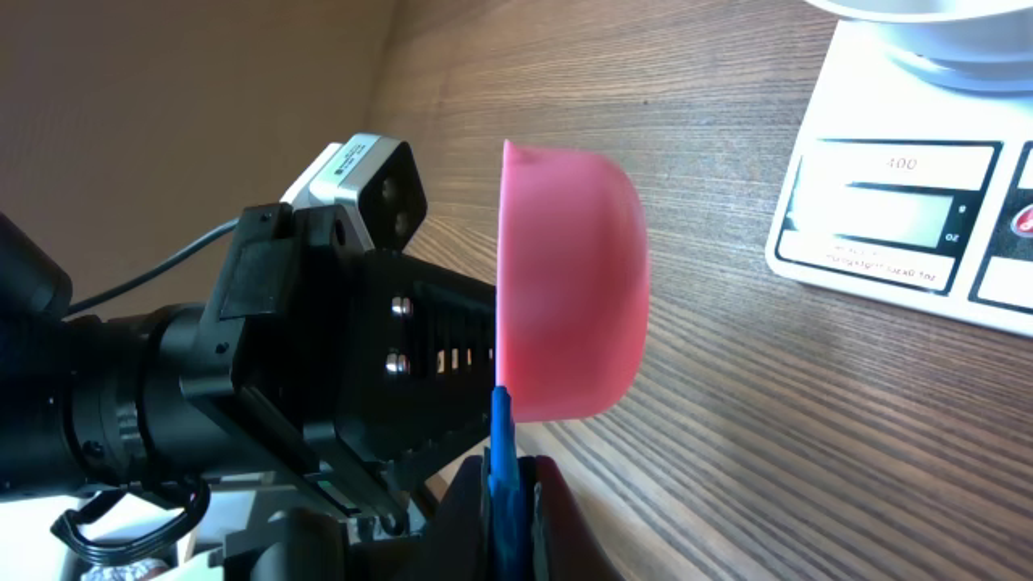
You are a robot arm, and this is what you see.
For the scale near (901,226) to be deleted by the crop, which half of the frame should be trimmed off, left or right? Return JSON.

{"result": "right"}

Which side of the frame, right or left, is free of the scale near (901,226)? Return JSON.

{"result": "left"}

